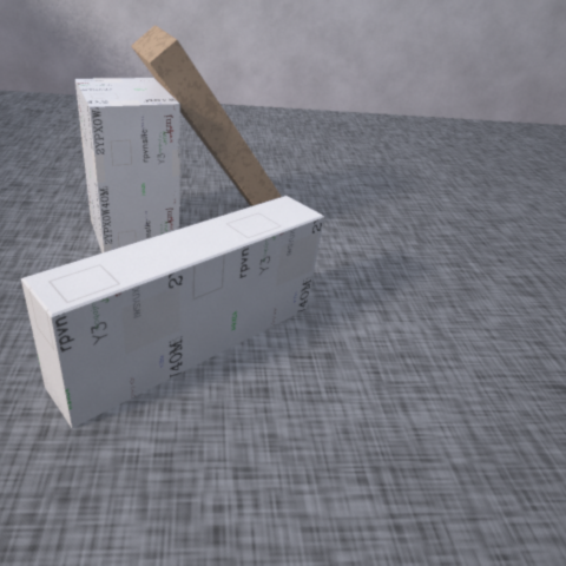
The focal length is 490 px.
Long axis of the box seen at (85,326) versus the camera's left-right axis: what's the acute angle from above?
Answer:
44°
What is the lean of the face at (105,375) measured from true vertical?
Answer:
0°
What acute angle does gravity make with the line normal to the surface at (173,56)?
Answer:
90°
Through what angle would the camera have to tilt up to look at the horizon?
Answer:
34°
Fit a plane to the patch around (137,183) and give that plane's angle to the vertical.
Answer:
0°
